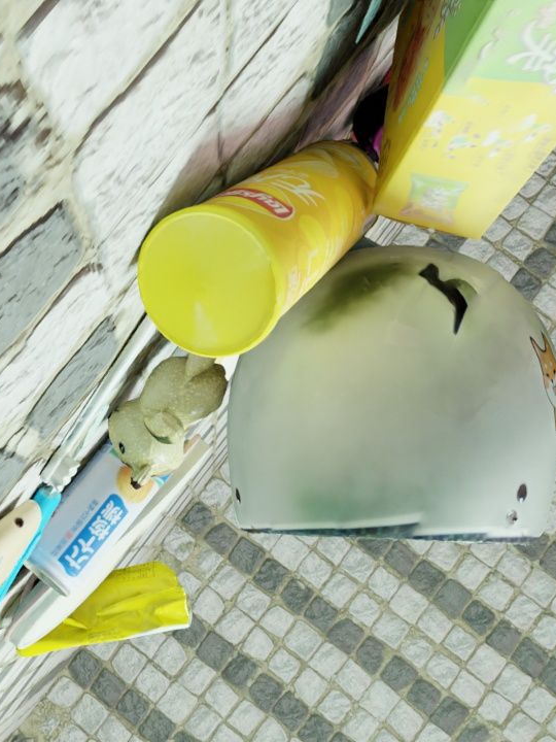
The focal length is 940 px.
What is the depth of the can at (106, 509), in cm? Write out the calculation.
Edge pixels: (127, 467), (42, 581)
True span across the line of sight ≈ 10.3 cm
Span in pixels = √((127 - 42)² + (581 - 467)²) = 142 px
Depth = focal length · true span / span in pixels = 940 · 10.3 / 142 = 68.2 cm
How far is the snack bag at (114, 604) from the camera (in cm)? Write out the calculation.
Edge pixels: (17, 650), (191, 617)
True span across the line of sight ≈ 17.3 cm
Span in pixels = √((191 - 17)² + (650 - 617)²) = 177 px
Depth = focal length · true span / span in pixels = 940 · 17.3 / 177 = 91.9 cm
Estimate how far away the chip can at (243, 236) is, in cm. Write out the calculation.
Edge pixels: (139, 295), (377, 177)
True span across the line of sight ≈ 14.4 cm
Span in pixels = √((377 - 139)² + (295 - 177)²) = 266 px
Depth = focal length · true span / span in pixels = 940 · 14.4 / 266 = 50.9 cm
